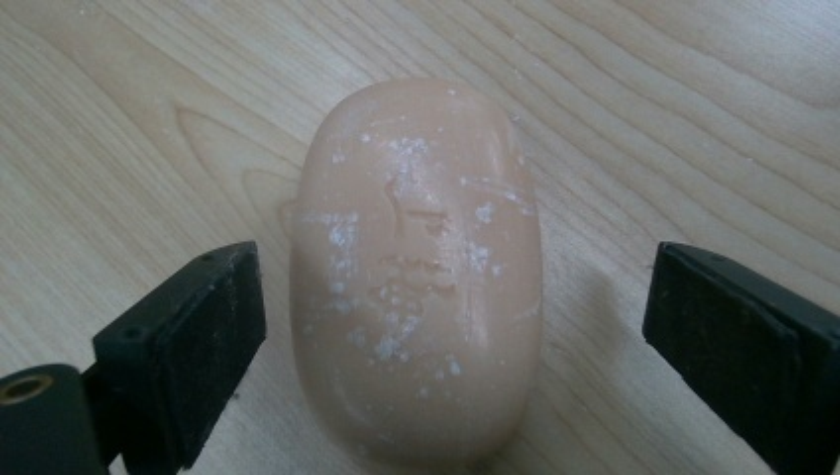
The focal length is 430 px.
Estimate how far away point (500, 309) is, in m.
0.088
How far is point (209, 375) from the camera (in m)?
0.071
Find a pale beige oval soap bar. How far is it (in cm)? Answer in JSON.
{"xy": [419, 262], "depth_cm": 8.9}
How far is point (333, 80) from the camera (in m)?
0.130
